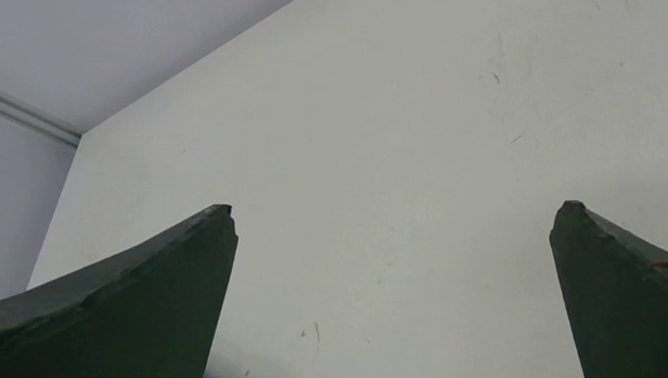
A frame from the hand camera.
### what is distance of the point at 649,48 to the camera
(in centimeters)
36.5 cm

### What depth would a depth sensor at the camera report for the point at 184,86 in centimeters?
86.6 cm

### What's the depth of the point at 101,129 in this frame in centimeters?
101.7 cm

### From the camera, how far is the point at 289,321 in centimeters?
50.0 cm

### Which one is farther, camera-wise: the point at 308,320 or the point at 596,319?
the point at 308,320

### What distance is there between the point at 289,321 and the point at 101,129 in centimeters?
67.6 cm

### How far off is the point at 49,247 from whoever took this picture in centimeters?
93.1 cm

